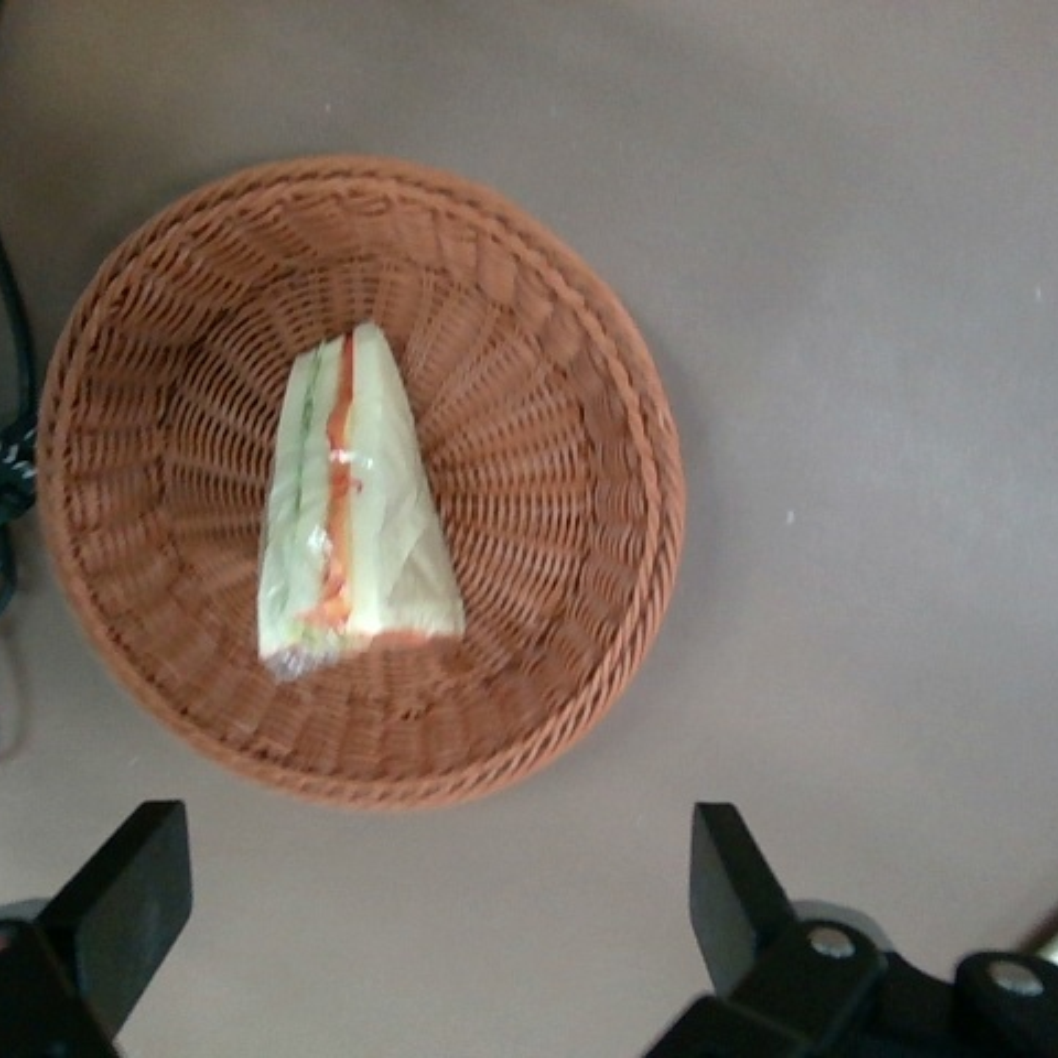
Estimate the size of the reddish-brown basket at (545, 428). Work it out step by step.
Real span ≈ 28.8 cm
Edge pixels: (94, 281), (627, 680)
Span in pixels = √((627 − 94)² + (680 − 281)²) = 666 px
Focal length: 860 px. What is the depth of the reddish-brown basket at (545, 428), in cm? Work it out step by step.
Distance from the camera = focal length × real span ÷ span in pixels = 860 × 28.8 ÷ 666 = 37.2 cm
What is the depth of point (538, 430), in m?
0.395
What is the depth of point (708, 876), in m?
0.134
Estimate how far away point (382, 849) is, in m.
0.483
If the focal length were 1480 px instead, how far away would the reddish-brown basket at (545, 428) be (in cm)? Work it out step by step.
Distance from the camera = focal length × real span ÷ span in pixels = 1480 × 28.8 ÷ 666 = 64.0 cm
